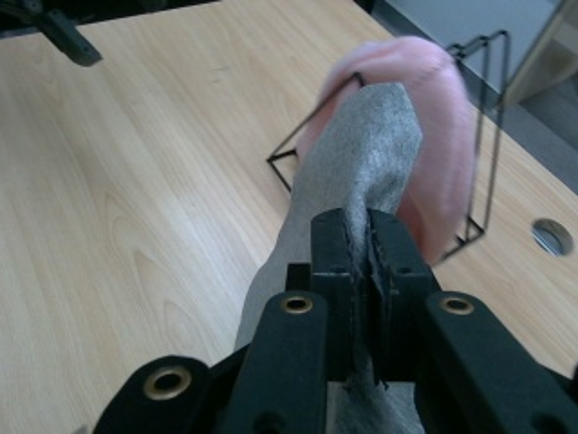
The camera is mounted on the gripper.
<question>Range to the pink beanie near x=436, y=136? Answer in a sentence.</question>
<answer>The camera sees the pink beanie near x=436, y=136 at a depth of 24.3 cm.</answer>
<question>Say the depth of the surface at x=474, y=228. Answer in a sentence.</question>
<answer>Seen from the camera, the surface at x=474, y=228 lies at a depth of 40.9 cm.</answer>
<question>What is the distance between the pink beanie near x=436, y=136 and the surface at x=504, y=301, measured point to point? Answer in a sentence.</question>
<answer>The pink beanie near x=436, y=136 and the surface at x=504, y=301 sit about 21.4 cm from each other.</answer>
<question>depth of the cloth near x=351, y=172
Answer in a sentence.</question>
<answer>The camera sees the cloth near x=351, y=172 at a depth of 11.7 cm.</answer>
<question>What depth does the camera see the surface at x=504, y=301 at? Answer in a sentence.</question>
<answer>Looking through the camera, the surface at x=504, y=301 is about 36.4 cm away.</answer>
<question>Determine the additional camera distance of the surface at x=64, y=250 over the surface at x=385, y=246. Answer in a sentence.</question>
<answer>The distance from the camera to the surface at x=64, y=250 exceeds that to the surface at x=385, y=246 by 26.7 cm.</answer>
